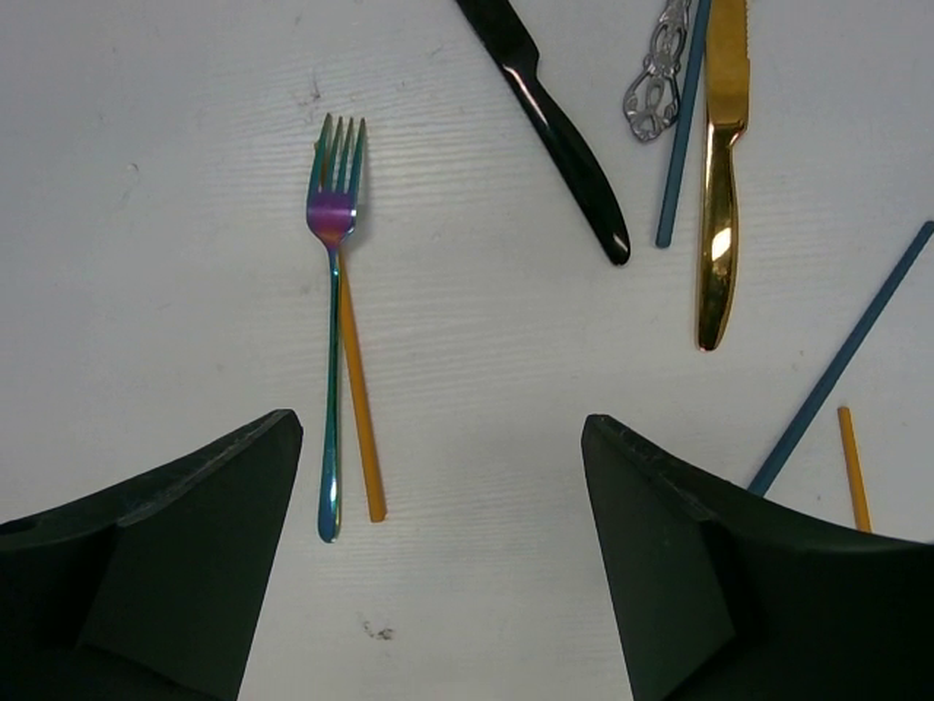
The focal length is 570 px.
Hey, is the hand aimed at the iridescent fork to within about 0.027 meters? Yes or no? No.
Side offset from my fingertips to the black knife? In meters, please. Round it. right 0.02
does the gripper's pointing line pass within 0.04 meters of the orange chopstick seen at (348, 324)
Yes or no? No.
